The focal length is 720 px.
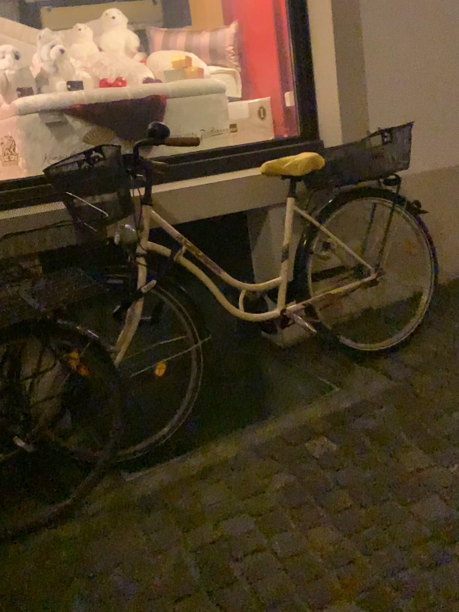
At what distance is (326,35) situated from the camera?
3.16 metres

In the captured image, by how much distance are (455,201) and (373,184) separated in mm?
834

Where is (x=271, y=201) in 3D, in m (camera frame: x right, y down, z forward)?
(0.18, -0.44, 3.00)

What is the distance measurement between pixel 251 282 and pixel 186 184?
1.78 ft

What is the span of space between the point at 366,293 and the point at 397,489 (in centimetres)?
107

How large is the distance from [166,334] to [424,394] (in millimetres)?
1073

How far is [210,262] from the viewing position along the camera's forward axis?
3056 mm

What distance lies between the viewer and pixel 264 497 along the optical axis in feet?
7.45

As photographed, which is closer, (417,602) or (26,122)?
(417,602)

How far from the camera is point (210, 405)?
2932 mm

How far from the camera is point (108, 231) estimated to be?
2426 mm

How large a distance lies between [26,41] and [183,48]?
0.70 meters

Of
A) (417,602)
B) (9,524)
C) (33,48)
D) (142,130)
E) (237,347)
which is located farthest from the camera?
(237,347)

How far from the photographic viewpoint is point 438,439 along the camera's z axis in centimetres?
242

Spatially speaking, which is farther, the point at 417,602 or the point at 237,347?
the point at 237,347

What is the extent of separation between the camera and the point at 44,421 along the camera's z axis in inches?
88.2

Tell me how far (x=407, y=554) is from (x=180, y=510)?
0.71 meters

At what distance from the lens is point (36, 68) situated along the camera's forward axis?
9.40 ft

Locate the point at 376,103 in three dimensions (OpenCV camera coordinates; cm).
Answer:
(69, -95, 332)

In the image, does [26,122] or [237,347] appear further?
[237,347]

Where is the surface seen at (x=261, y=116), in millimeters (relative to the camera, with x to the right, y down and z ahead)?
(151, -897, 3362)

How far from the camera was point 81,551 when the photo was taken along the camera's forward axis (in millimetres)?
2150

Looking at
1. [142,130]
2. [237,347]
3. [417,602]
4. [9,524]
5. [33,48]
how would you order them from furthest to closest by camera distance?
[237,347] > [142,130] > [33,48] > [9,524] > [417,602]
